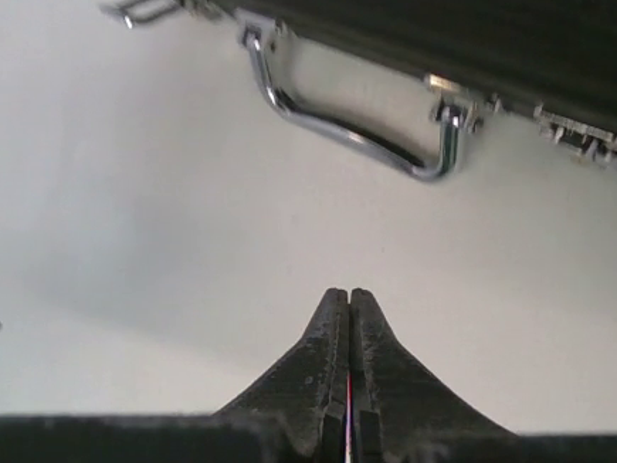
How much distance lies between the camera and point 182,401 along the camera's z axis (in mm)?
309

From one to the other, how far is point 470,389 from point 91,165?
0.258 metres

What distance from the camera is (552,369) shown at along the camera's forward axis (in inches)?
8.23

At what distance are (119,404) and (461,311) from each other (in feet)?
0.658

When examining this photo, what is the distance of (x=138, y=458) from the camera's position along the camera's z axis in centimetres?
3.3

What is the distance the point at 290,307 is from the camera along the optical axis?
27.7 cm

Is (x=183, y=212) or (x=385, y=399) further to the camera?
(x=183, y=212)

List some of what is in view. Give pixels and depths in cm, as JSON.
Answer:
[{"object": "white table", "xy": [6, 216], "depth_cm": 42.0}, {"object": "black case", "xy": [517, 3], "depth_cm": 16.7}]

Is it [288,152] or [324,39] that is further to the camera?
[288,152]

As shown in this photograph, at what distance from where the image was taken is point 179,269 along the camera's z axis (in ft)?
1.052

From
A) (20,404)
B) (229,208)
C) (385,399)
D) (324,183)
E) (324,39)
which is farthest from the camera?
(20,404)

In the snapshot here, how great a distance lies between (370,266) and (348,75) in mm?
86

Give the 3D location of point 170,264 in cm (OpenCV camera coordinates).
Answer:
(-7.1, 1.7, 32.5)

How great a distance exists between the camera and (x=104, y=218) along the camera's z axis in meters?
0.360

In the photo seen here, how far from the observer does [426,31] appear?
0.184 m

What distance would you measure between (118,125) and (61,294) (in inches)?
4.18

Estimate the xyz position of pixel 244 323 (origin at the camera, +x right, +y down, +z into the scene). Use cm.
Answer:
(-2.9, 4.3, 29.2)

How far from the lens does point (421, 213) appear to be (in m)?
0.245
